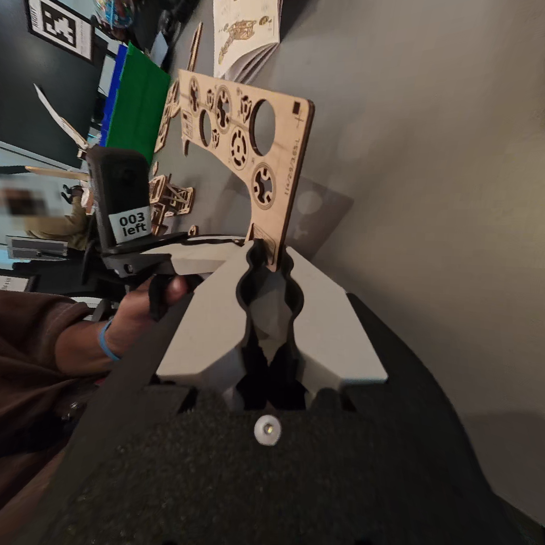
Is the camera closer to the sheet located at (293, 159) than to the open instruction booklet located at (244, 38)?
Yes.

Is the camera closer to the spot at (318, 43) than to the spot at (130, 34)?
Yes.

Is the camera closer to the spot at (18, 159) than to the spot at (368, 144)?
No.

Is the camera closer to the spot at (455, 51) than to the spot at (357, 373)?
No.

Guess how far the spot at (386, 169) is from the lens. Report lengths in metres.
0.121 meters or so.

